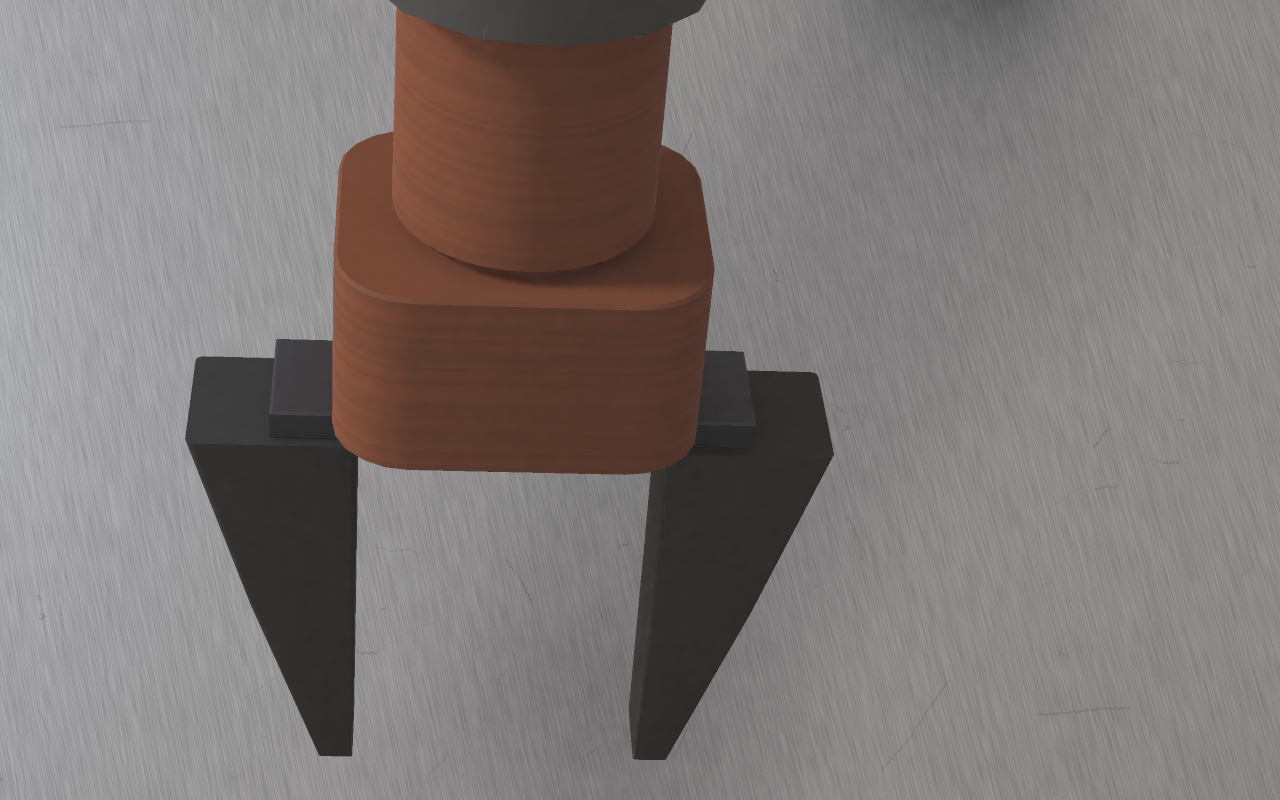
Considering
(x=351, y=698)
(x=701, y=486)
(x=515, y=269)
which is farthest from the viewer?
(x=351, y=698)

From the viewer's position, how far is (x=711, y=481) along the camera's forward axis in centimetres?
46.6

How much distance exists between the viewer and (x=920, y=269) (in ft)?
2.797

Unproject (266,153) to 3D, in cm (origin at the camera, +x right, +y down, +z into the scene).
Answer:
(-12.6, -8.3, 86.3)

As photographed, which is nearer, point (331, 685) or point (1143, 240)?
point (331, 685)

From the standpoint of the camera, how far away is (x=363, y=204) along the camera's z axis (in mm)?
443

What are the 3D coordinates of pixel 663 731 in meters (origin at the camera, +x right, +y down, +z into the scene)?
(0.005, 0.066, 0.509)

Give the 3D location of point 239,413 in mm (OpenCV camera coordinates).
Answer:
(-72, 2, 461)

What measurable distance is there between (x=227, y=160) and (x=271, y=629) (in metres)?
0.405

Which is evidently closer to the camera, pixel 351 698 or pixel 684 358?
pixel 684 358

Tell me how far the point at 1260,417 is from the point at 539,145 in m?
0.485

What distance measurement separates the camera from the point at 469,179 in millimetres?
416

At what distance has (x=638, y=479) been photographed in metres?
0.837

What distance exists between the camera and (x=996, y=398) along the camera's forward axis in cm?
84.2

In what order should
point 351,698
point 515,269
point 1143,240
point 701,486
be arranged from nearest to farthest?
1. point 515,269
2. point 701,486
3. point 351,698
4. point 1143,240

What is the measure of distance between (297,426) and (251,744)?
38.4 cm

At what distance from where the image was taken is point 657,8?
39.6 cm

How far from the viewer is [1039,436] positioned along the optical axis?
839 millimetres

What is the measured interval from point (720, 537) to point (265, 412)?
0.286 feet

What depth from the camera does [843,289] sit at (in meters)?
0.851

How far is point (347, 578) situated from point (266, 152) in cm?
41.0

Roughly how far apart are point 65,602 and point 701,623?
39.3 cm
